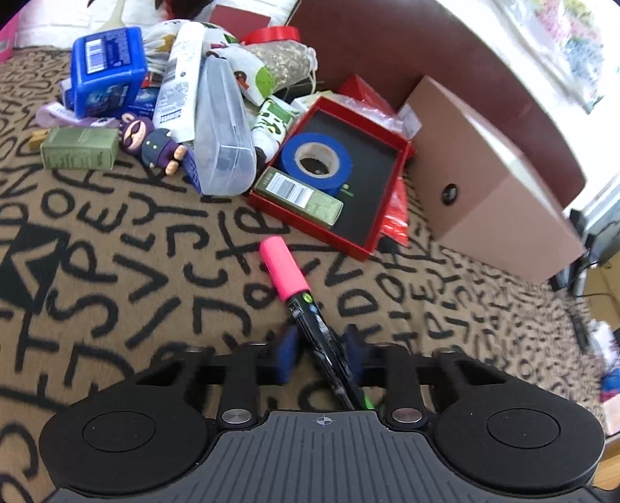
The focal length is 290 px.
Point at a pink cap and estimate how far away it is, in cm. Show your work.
Pixel: (295, 288)
Edge pixels: (269, 273), (295, 261)
Size in pixels = √((295 - 269)² + (273 - 261)²) = 29 px
Actual size ≈ 1.8 cm
Depth = focal length × actual size / size in pixels = 290 × 1.8 / 29 = 18.0 cm
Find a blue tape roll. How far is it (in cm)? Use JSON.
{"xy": [316, 163], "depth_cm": 22.8}
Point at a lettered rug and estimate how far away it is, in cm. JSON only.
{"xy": [116, 252], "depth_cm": 13.5}
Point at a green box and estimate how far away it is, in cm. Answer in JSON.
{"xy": [298, 195], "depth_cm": 20.1}
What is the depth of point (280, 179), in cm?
20.2
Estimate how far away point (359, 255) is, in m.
0.220
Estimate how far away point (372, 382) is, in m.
0.096
